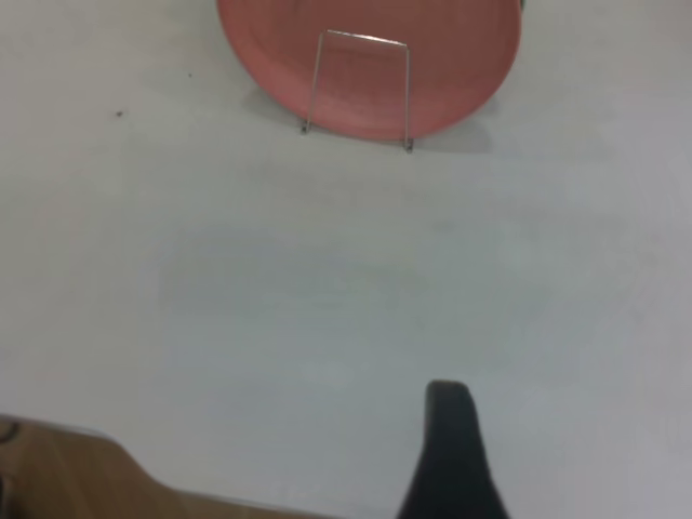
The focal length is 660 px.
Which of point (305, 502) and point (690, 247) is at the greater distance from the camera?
It would be point (690, 247).

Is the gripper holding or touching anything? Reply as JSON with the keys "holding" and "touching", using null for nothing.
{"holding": null, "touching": null}

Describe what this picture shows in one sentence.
A reddish-pink plate with a thin metal wire frame in front of it is on a pale tabletop, with a blurry dark gripper finger at the bottom of the view.

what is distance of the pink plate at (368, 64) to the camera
Its depth is about 51.1 cm.

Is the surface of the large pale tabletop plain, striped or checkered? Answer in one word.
Plain

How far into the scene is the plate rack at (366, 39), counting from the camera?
Roughly 50.1 cm from the viewpoint.

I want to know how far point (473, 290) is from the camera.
That's 46.4 cm.

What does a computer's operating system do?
It manages the computer's hardware and lets other programs run on it.

